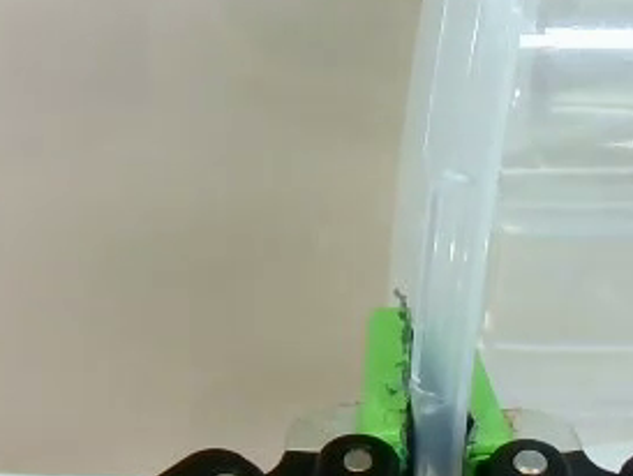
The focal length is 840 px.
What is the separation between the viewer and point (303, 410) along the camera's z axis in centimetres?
38.8

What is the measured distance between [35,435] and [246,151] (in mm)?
170

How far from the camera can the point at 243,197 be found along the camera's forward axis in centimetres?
36.5

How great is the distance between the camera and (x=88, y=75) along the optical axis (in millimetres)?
349

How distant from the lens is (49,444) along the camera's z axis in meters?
0.382

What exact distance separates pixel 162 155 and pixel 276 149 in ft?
0.162

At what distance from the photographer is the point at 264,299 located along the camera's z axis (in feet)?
1.231

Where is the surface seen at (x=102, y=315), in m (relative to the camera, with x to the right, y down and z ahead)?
(-0.097, 0.036, 0.371)

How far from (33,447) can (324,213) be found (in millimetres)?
180

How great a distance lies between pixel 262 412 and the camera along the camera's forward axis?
1.268 ft

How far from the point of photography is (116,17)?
34.5 cm

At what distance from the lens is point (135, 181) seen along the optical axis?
36.0 cm

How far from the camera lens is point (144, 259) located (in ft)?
1.206

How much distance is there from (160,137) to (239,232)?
0.177 ft

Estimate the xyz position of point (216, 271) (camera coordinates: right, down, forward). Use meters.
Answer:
(-0.045, 0.015, 0.371)

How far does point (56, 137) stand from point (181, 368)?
0.118 m

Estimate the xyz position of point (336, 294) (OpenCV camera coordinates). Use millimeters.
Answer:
(9, 26, 378)
